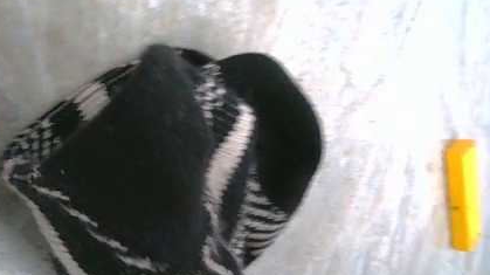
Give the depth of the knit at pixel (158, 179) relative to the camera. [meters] It's about 0.089 meters away.
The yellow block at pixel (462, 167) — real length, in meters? Looks like 0.094 meters.
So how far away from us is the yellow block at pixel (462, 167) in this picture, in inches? 14.3 inches, roughly.
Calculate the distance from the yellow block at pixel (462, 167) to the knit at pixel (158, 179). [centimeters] Around 35.4 centimeters.
